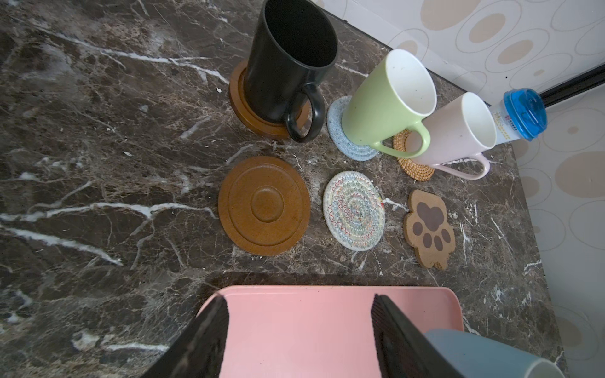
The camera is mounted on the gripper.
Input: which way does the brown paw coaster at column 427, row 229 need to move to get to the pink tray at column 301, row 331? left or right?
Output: left
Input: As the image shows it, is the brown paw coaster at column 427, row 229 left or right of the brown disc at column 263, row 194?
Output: right
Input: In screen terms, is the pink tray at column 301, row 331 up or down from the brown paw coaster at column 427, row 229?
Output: down
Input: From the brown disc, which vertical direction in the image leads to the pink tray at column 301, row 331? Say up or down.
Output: down
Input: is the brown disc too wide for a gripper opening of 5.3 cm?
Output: yep
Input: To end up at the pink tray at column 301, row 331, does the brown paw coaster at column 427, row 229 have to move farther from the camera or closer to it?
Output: closer
